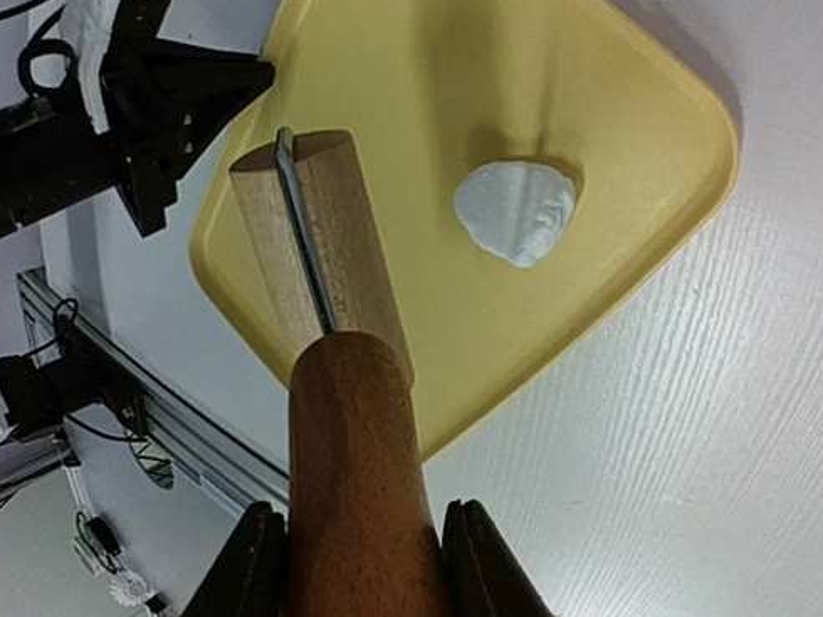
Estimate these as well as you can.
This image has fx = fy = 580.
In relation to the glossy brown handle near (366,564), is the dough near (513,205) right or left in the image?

right

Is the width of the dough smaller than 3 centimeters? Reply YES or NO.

NO

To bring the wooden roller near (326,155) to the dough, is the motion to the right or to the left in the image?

right

